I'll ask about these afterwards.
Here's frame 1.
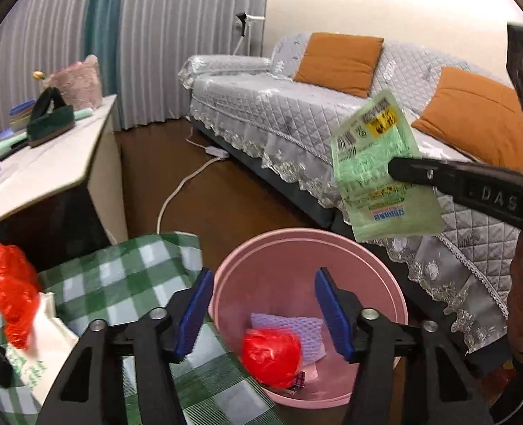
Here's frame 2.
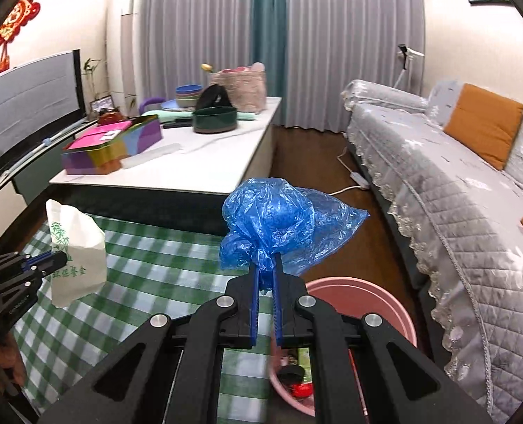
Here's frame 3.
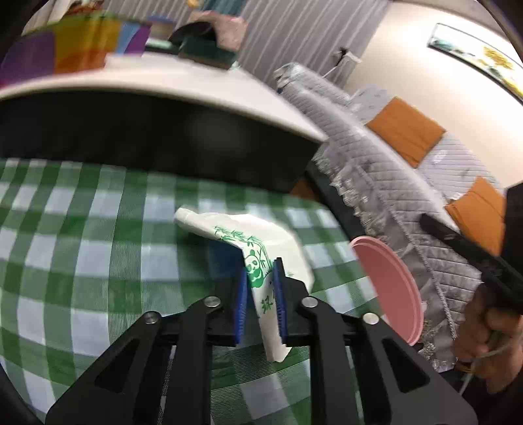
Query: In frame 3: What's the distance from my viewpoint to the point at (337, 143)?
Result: 86.2 cm
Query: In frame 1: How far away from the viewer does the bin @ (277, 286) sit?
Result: 37.0 cm
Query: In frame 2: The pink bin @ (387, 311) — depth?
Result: 31.0 cm
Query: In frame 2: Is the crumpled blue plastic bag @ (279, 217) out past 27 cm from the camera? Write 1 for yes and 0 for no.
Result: 0
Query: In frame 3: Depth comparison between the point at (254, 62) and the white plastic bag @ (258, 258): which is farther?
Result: The point at (254, 62)
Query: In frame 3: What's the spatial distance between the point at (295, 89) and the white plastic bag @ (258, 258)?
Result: 144.7 cm
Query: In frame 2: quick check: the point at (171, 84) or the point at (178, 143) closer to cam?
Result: The point at (178, 143)
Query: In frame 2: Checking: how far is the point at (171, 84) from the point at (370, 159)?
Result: 205.4 cm
